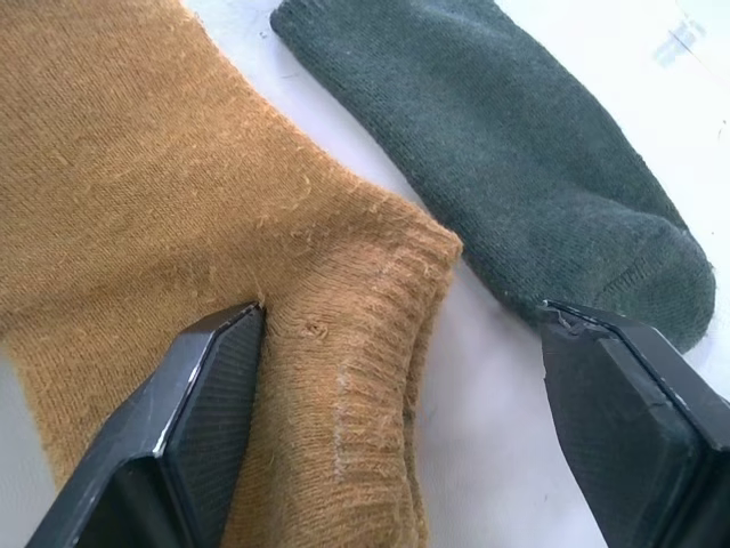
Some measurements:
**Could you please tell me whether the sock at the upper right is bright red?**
No, it's dark green.

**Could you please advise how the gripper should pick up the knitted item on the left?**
Pinch a raised fold of the fabric gently between the jaws and lift slowly so the knit doesn't snag.

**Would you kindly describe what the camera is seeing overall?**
Two pieces of knitted fabric, one mustard brown and one dark green and sock-shaped, lie on a pale surface. The dark jaws of a gripper reach in from the bottom edge, with the brown fabric by the left jaw.

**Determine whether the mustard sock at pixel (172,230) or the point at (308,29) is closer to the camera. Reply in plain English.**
The mustard sock at pixel (172,230), by the look of it.

